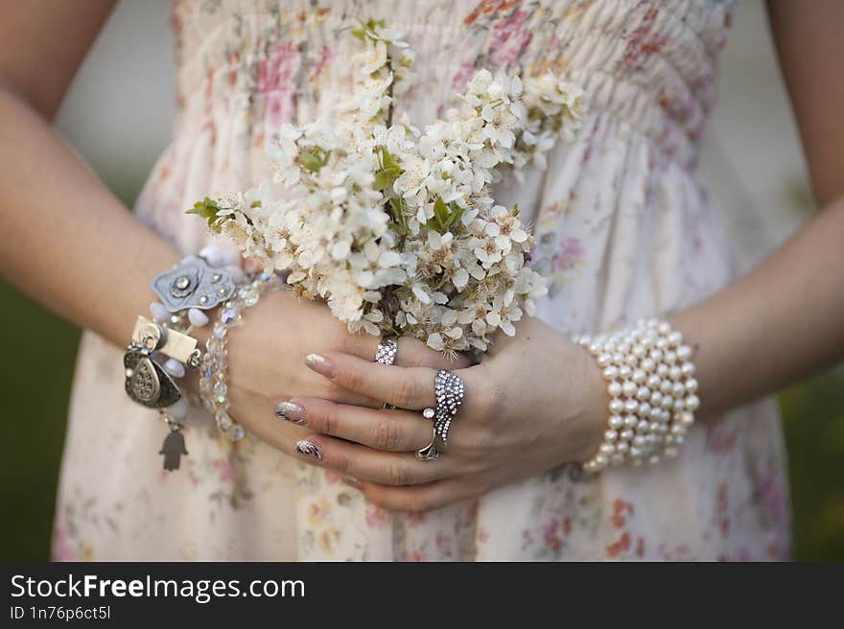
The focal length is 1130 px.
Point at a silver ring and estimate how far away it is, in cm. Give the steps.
Location: (442, 409)
Edges: (428, 459), (453, 373)
Apparent size = √((453 - 428)² + (459 - 373)²) = 90 px
Real size ≈ 3.6 cm
Depth = focal length × real size / apparent size = 1130 × 3.6 / 90 = 45.2 cm
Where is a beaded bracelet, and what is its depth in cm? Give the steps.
Location: (175, 339)
Edges: (165, 468), (203, 249)
Apparent size = √((203 - 165)² + (468 - 249)²) = 222 px
Real size ≈ 9.4 cm
Depth = focal length × real size / apparent size = 1130 × 9.4 / 222 = 47.8 cm
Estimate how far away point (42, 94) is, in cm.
53.1
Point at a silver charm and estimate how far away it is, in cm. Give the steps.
Location: (193, 286)
Edges: (152, 289), (233, 283)
Apparent size = √((233 - 152)² + (289 - 283)²) = 81 px
Real size ≈ 3.4 cm
Depth = focal length × real size / apparent size = 1130 × 3.4 / 81 = 47.4 cm
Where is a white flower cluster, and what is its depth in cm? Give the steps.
Location: (407, 203)
Edges: (246, 255), (579, 123)
Apparent size = √((579 - 246)² + (255 - 123)²) = 358 px
Real size ≈ 14.0 cm
Depth = focal length × real size / apparent size = 1130 × 14.0 / 358 = 44.2 cm
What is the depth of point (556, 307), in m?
0.526
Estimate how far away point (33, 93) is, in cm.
52.7
